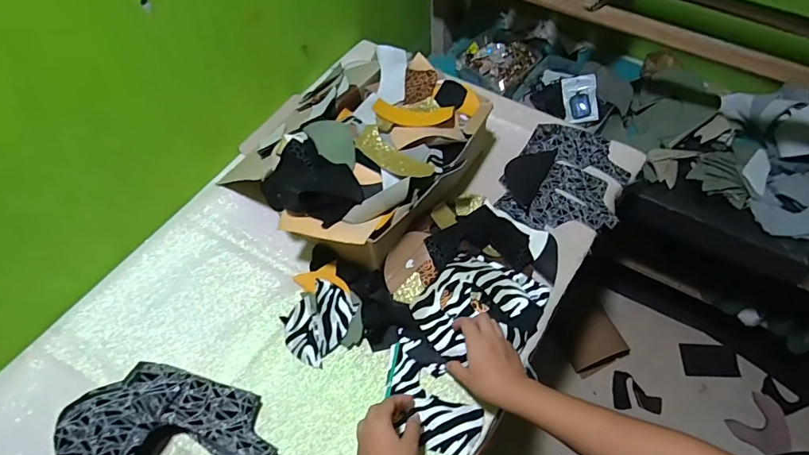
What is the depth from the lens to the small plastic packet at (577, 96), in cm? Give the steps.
Edge pixels: (579, 75), (579, 124)
True span parallel to the image plane ≈ 10.6 cm
Apparent span = 124 - 75 = 49 px
Focal length ≈ 440 px
Depth = focal length * true span / apparent span = 440 * 10.6 / 49 = 95.2 cm
